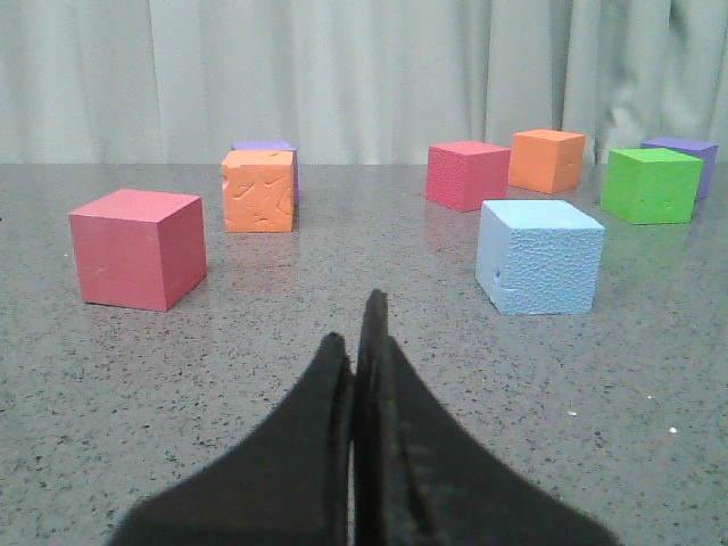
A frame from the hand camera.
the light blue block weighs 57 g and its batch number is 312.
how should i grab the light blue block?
close the gripper on two opposite flat sides and lift it straight up.
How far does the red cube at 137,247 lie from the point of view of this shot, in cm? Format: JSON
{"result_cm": 34.7}
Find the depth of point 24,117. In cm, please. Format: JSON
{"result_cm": 75.0}
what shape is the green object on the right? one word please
cube
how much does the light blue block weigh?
the light blue block weighs 57 g.
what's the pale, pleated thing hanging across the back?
a curtain
